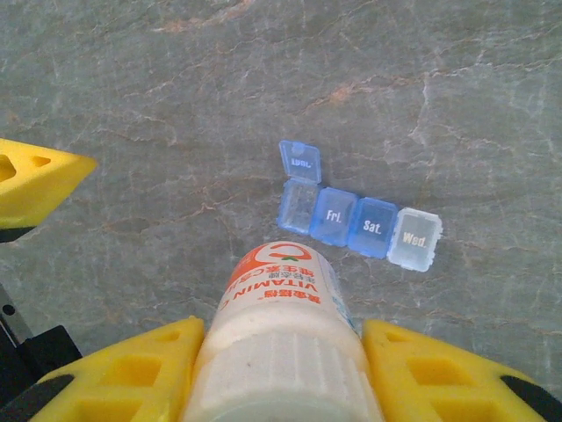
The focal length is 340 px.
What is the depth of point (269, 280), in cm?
9.6
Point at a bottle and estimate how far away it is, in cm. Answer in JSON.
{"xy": [282, 356], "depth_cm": 6.7}
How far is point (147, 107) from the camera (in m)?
0.325
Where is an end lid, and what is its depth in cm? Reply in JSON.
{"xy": [301, 157], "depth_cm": 23.5}
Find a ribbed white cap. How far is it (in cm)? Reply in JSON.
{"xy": [285, 377], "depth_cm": 6.2}
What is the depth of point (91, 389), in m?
0.061
